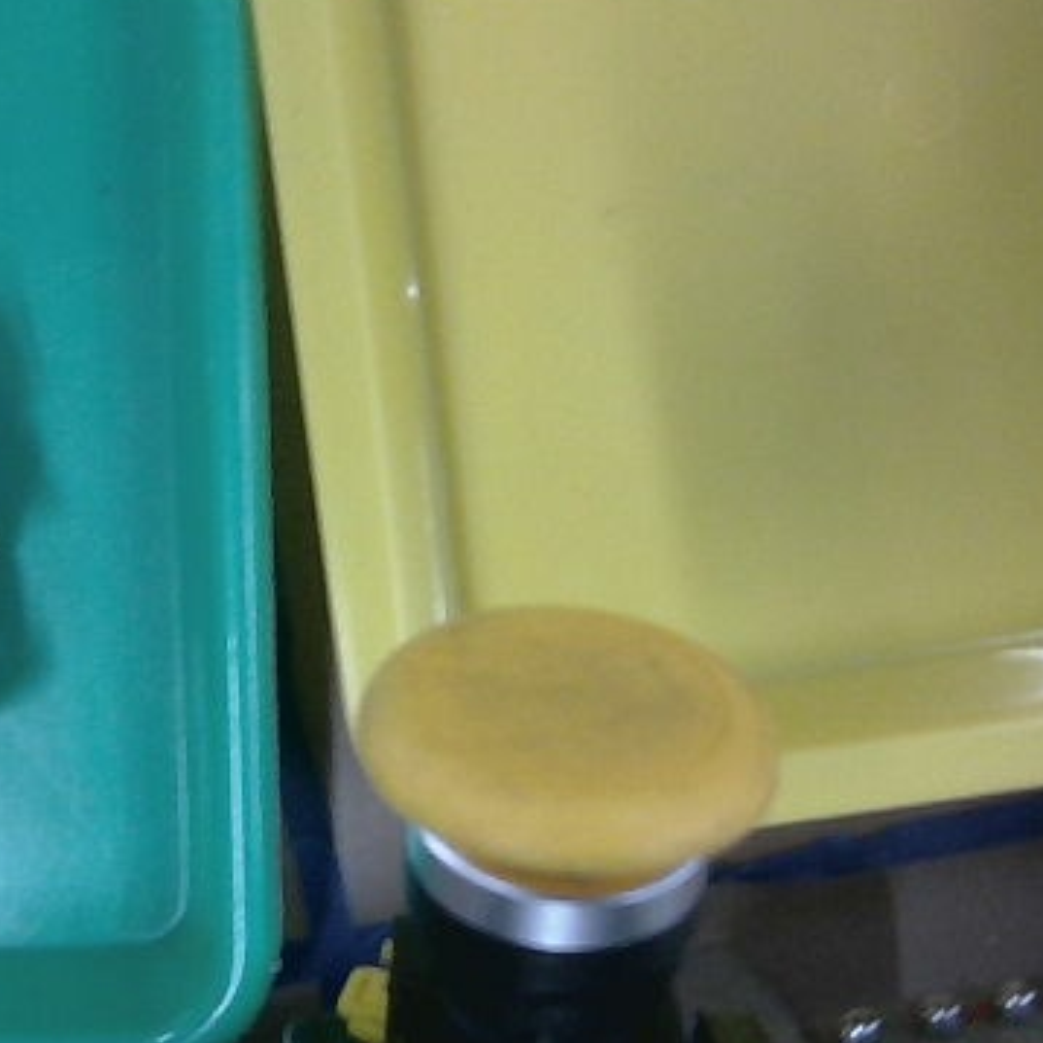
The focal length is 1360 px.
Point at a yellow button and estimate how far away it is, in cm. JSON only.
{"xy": [578, 747], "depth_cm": 13.0}
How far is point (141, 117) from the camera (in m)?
0.27
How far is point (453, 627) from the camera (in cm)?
14.7
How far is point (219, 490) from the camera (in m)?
0.26
